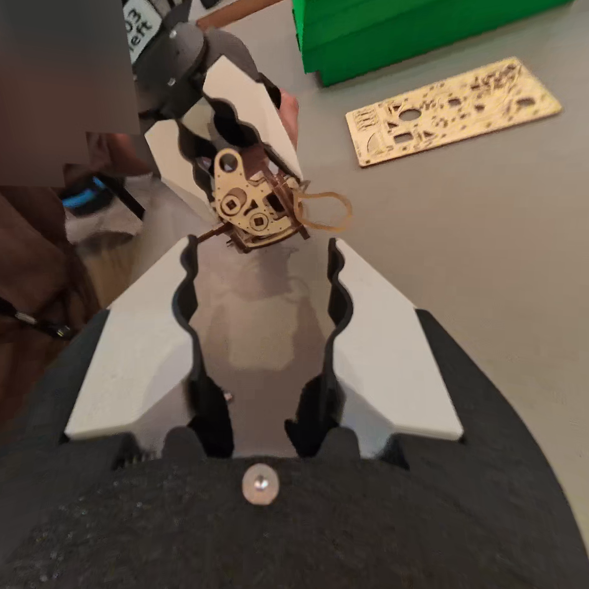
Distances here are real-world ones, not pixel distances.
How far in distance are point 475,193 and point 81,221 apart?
86.8cm

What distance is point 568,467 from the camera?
17.8 centimetres

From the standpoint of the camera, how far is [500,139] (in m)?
0.28

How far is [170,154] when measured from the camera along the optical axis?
0.597 feet

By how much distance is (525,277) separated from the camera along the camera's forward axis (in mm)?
223

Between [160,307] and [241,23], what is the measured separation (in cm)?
68.7

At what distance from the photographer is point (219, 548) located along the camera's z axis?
0.148ft

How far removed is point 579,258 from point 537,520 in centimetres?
22.9

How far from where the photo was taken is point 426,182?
0.906 ft

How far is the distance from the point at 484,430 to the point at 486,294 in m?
0.18

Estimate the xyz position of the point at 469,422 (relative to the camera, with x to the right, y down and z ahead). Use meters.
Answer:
(0.034, 0.025, 0.068)

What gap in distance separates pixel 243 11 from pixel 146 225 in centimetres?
52.3

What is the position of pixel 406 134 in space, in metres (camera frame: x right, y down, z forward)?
(0.109, -0.160, 0.306)

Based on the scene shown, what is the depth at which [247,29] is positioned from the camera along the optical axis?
1.702 feet

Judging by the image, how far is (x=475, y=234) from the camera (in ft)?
0.80

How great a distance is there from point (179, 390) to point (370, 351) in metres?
0.05

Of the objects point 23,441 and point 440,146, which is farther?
point 440,146

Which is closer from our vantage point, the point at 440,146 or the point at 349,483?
the point at 349,483

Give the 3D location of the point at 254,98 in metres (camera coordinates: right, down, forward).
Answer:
(-0.023, -0.113, 0.166)

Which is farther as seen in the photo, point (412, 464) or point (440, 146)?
point (440, 146)

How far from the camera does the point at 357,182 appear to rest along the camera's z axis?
0.975 feet
